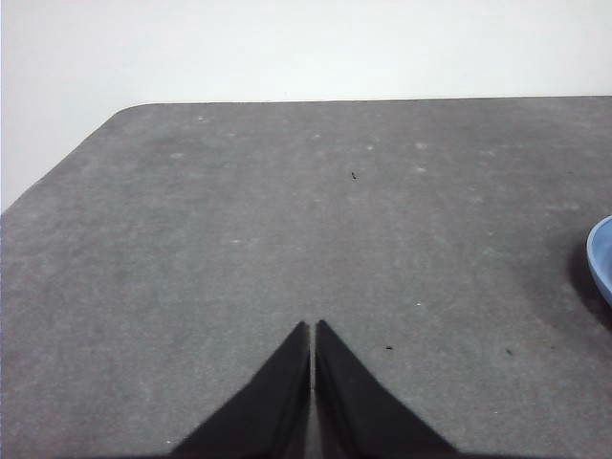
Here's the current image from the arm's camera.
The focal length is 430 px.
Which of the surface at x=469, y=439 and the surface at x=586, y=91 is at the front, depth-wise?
the surface at x=469, y=439

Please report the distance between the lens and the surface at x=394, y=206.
41.8 cm

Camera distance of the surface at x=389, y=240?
36.9 cm

